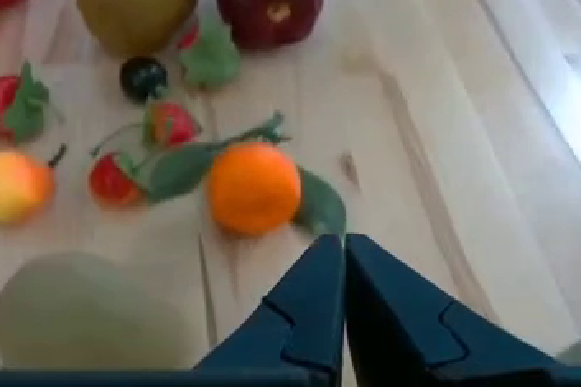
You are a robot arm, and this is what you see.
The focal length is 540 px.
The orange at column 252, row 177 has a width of 41 mm.
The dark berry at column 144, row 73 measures 24 mm across.
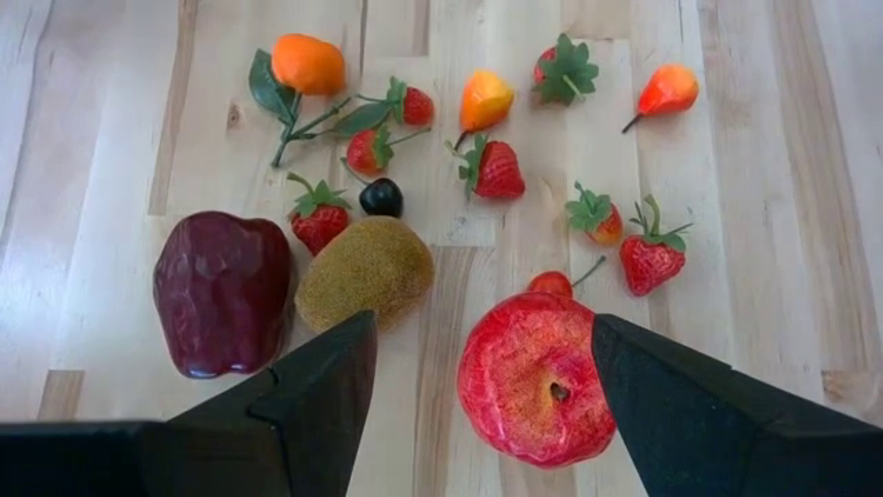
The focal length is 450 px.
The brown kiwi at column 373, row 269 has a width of 68 mm.
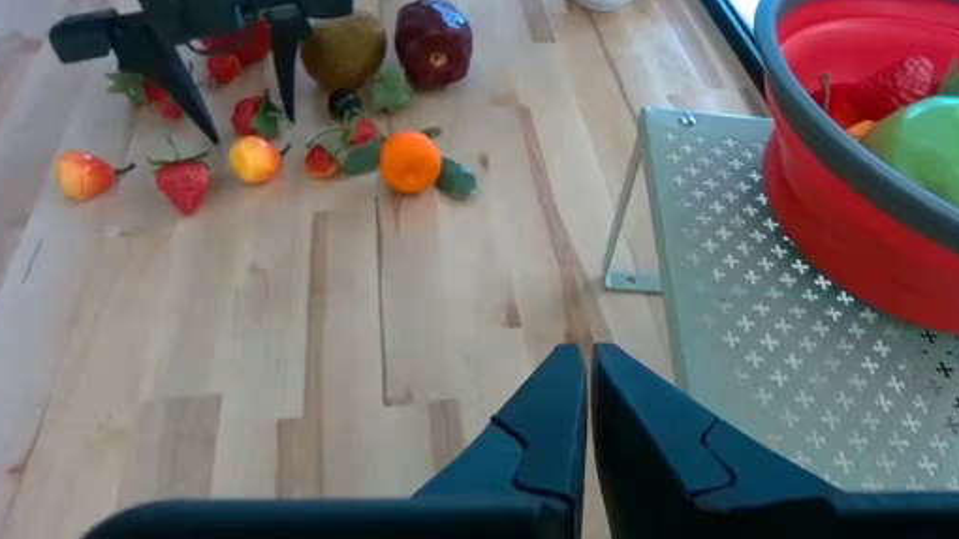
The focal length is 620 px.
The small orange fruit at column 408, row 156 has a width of 42 mm.
